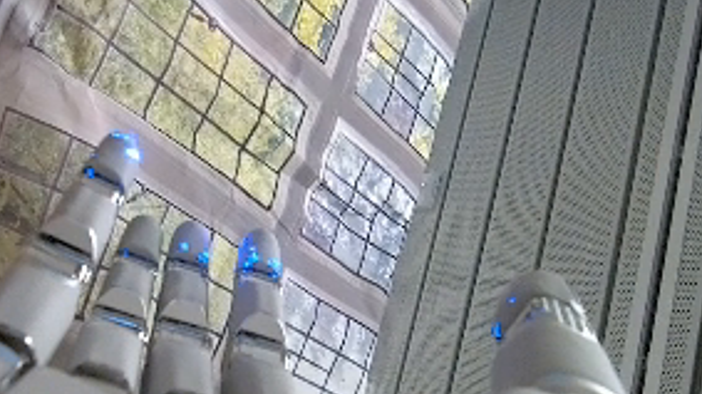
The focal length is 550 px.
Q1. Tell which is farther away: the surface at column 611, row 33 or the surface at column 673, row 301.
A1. surface at column 611, row 33

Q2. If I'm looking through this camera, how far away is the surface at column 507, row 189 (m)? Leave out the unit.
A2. 1.83

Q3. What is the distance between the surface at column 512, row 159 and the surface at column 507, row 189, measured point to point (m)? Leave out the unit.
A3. 0.10

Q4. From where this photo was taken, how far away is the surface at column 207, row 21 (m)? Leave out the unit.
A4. 0.69

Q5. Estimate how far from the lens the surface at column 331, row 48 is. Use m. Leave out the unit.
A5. 0.84

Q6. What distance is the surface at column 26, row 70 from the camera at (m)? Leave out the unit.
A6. 0.53

